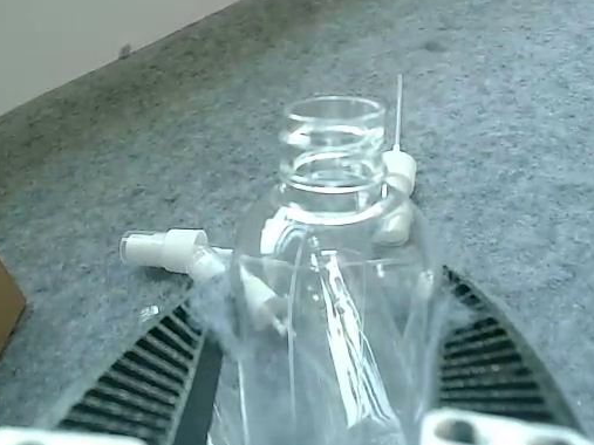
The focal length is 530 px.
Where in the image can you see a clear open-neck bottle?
(339, 272)

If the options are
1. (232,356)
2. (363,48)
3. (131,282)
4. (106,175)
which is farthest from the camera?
(363,48)

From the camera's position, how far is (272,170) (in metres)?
0.32

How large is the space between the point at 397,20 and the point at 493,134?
7.05 inches

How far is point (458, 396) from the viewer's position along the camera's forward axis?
9.2cm

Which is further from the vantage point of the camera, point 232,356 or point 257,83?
point 257,83

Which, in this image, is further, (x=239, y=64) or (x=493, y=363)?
(x=239, y=64)

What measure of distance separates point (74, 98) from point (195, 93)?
0.364 ft

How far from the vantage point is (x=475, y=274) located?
0.795ft

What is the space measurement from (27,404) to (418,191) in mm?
214

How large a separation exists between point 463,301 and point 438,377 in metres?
0.02

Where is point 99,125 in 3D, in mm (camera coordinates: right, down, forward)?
(-152, -74, 397)

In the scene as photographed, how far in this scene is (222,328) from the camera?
11.5 centimetres

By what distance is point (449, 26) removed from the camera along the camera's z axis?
420mm

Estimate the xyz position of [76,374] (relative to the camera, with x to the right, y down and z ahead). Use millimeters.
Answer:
(-99, 68, 238)

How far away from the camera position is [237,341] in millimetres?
118

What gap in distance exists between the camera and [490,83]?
0.35m

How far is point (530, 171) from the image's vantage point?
285 millimetres
